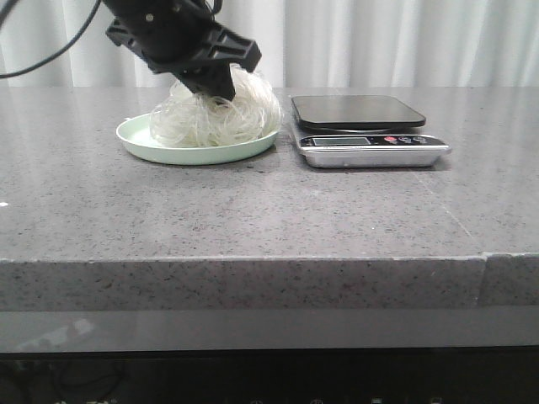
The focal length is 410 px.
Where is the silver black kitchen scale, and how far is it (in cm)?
(360, 131), 43.3 cm
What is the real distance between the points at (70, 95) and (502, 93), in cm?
96.1
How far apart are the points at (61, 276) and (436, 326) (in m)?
0.261
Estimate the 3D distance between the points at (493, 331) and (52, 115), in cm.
90.9
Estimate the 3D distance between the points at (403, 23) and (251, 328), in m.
0.721
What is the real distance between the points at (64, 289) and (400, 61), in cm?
76.6
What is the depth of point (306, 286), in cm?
26.7
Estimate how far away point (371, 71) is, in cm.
90.3
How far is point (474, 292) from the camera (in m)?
0.270
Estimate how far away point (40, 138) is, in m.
0.890
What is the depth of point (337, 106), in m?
0.845
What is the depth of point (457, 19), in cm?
85.2
